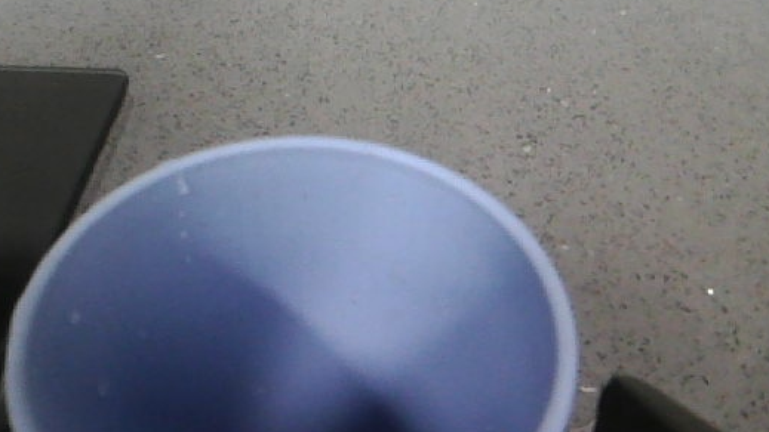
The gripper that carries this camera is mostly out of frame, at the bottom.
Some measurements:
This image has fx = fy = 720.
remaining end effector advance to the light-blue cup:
0.04 m
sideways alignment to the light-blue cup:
left 0.01 m
